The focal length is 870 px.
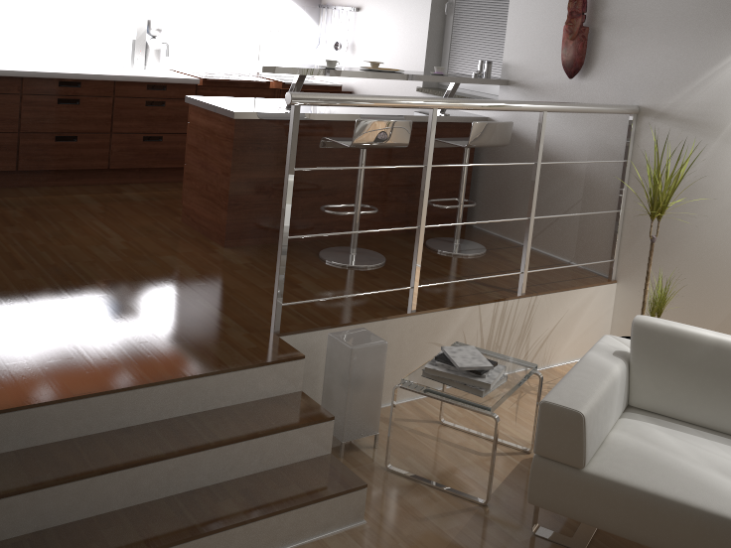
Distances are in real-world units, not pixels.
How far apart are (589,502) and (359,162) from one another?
2.42 m

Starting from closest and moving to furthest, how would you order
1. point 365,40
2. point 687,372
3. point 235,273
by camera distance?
point 687,372
point 235,273
point 365,40

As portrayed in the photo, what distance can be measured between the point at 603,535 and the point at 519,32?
10.9 feet

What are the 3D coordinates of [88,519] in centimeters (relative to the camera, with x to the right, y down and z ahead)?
(-89, 77, 305)

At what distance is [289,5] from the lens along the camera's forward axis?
7.37 meters

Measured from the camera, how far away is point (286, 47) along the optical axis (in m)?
7.48

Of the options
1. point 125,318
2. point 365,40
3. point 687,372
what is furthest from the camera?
point 365,40

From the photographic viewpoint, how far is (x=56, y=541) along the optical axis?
2926mm

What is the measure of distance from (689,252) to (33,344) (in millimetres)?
3312

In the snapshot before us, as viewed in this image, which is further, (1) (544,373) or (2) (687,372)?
(1) (544,373)

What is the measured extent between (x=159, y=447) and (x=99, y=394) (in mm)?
279

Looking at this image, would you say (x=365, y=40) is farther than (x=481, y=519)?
Yes

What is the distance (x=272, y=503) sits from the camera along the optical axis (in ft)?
10.6

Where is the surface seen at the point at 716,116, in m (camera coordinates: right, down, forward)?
(1.88, -0.82, 4.50)

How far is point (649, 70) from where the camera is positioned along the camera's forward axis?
15.8 ft

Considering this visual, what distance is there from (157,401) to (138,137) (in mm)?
3425

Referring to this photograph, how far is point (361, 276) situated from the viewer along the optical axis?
189 inches

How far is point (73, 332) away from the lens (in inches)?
146

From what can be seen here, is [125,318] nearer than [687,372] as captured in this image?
No

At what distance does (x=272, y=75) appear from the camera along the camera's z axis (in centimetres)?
745

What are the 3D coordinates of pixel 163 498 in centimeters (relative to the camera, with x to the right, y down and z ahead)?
(-68, 75, 319)

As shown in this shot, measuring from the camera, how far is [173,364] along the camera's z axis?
3.49m

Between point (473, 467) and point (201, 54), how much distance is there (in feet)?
14.7
